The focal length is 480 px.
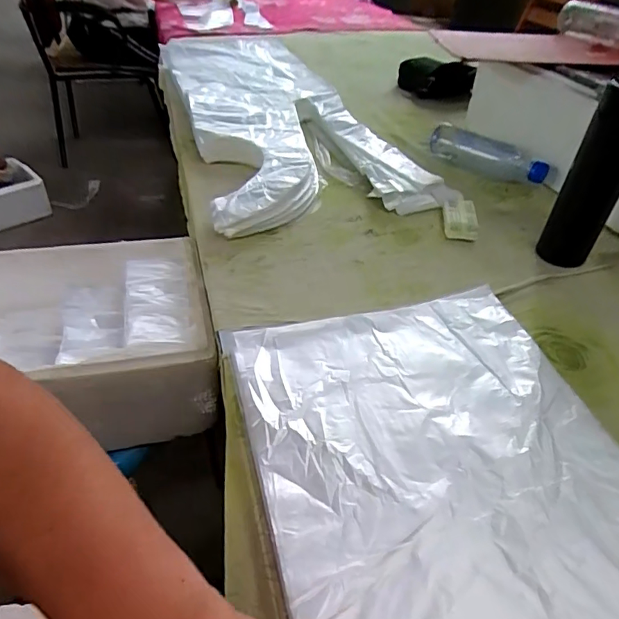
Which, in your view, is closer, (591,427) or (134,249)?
(591,427)

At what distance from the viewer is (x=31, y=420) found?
0.960 ft

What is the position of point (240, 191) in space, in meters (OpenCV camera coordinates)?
(-0.098, -0.167, 0.686)

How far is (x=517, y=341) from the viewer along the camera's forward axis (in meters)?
0.50

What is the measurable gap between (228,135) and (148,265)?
0.29m

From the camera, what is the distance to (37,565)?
0.26 metres

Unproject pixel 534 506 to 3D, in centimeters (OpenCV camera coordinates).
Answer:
(17.4, 15.2, 37.2)

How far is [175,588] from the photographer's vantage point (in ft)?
0.85

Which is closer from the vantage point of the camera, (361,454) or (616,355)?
(361,454)

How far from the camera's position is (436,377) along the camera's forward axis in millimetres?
472

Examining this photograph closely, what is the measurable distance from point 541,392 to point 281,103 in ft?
2.57

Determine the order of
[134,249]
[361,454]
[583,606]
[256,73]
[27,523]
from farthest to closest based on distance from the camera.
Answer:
[256,73] → [134,249] → [361,454] → [583,606] → [27,523]

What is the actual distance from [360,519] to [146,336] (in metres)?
0.35

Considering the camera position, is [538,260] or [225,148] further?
[225,148]

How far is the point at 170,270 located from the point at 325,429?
1.296 feet

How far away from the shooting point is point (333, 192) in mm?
790

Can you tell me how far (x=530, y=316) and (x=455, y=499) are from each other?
0.896 ft

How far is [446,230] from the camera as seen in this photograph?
0.68 meters

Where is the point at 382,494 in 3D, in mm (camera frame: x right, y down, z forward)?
(57, 145, 378)

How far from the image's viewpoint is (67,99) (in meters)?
2.41

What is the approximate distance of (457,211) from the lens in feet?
2.31

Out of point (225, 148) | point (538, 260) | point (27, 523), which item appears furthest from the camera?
point (225, 148)

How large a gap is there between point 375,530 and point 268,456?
0.10 meters
